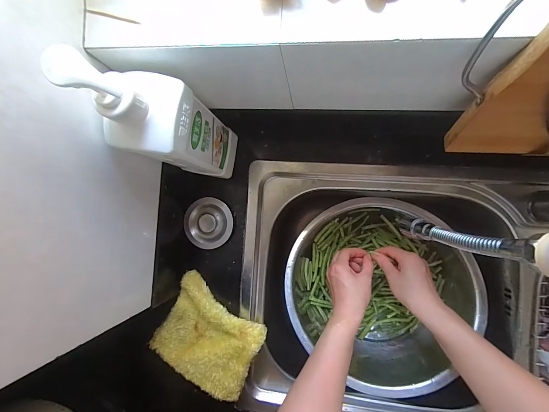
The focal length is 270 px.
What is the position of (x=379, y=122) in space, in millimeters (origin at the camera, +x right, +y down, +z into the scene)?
(160, -127, 414)

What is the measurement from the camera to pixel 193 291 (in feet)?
1.44

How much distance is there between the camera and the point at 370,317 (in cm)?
54.3

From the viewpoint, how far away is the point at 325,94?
1.135 ft

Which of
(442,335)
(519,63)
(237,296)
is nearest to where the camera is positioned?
(519,63)

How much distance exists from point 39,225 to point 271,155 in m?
0.31

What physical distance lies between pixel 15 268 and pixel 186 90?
0.677 ft

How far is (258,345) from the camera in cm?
43.5

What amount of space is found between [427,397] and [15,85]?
610 millimetres

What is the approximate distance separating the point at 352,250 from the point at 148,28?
0.41m

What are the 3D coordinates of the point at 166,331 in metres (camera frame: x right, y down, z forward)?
(-0.180, 0.211, 0.455)

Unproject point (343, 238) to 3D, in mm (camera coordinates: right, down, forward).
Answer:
(142, 65, 555)

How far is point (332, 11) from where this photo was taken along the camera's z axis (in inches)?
8.69

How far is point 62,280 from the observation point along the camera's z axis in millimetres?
256

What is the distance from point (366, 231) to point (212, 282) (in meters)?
0.32

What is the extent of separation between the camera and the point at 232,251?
0.45 metres

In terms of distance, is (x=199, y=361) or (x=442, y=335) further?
(x=199, y=361)

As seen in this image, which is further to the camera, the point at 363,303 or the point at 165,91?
the point at 363,303

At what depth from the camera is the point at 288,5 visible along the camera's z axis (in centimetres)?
22.3

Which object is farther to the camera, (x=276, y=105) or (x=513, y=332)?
(x=513, y=332)

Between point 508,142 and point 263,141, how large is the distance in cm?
31.4

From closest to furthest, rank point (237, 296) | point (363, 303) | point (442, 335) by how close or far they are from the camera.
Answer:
point (442, 335), point (363, 303), point (237, 296)

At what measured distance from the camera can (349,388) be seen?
448mm
